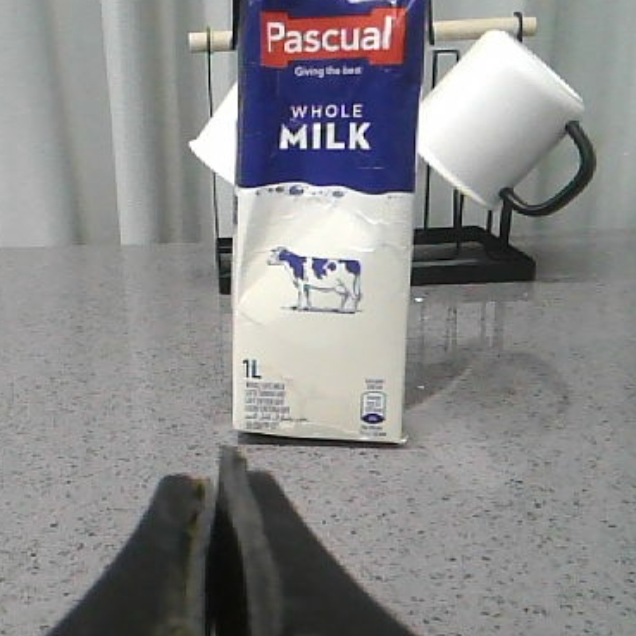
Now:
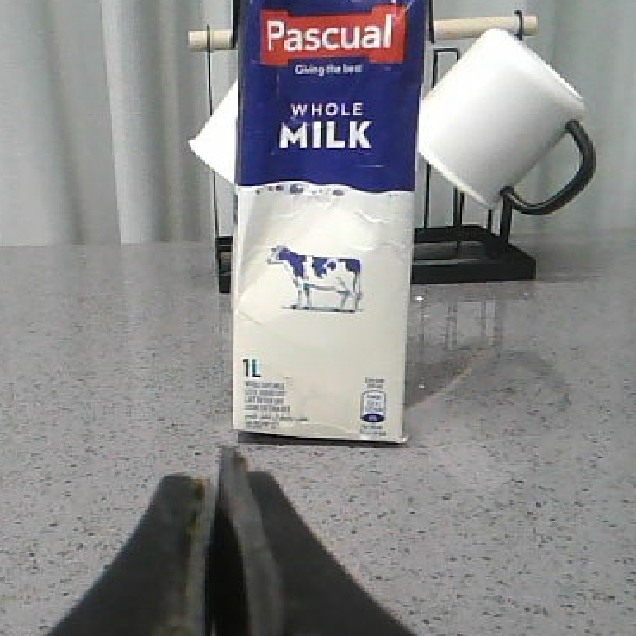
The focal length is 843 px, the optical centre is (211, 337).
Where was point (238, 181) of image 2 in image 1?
[238, 183]
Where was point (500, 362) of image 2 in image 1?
[499, 363]
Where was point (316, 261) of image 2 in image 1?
[316, 262]
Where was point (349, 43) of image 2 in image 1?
[348, 45]
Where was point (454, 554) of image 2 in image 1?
[453, 554]
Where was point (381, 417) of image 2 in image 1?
[381, 418]
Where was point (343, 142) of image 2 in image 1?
[343, 143]
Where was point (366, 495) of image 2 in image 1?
[365, 496]
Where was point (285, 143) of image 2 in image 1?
[285, 145]
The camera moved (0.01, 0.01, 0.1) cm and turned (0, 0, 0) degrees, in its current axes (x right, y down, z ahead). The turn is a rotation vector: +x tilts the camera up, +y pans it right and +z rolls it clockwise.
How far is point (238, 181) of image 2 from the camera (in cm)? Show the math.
In image 1: (238, 183)
Lens distortion: small
Without the rotation = (238, 183) rotated by (0, 0, 0) degrees = (238, 183)
Shift in y = 183 − 181 = 2 px, too small to triangulate
Depth ≈ 34.2 cm
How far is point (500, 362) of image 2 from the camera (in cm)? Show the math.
In image 1: (499, 363)
Lens distortion: small
Without the rotation = (499, 363) rotated by (0, 0, 0) degrees = (499, 363)
Shift in x = 499 − 500 = -1 px, too small to triangulate
Depth ≈ 45.7 cm
